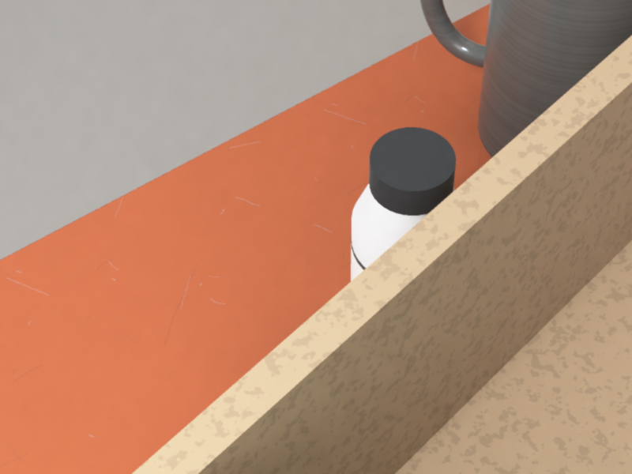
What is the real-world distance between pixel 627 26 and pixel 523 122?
0.068 m

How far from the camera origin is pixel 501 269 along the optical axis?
0.510 meters

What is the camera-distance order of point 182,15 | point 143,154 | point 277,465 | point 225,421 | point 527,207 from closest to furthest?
point 225,421, point 277,465, point 527,207, point 143,154, point 182,15

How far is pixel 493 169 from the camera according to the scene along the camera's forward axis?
483 millimetres

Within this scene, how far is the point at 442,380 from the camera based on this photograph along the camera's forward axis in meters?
0.526

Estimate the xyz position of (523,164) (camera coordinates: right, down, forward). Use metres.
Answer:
(0.069, -0.024, 0.484)

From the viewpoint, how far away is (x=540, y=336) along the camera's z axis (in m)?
0.582

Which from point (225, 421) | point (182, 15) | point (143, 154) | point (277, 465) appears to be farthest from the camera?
point (182, 15)

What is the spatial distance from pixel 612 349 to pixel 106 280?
0.210 meters

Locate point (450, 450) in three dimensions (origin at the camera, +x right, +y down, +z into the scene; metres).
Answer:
(0.051, 0.081, 0.549)

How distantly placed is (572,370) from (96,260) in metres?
0.203

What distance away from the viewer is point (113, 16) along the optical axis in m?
1.703

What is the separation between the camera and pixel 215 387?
572 mm

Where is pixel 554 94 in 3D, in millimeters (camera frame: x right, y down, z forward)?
(98, -59, 593)

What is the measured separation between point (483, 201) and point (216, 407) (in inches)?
4.54

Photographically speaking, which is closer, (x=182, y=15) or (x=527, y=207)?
(x=527, y=207)

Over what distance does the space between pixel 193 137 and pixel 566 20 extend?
104.4cm

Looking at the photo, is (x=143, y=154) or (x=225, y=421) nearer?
(x=225, y=421)

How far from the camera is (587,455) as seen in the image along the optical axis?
0.547 metres

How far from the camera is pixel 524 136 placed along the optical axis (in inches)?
19.37

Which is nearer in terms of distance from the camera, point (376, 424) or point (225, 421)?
point (225, 421)

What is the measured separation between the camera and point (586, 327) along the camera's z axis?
23.01 inches

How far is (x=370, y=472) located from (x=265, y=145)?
0.188m
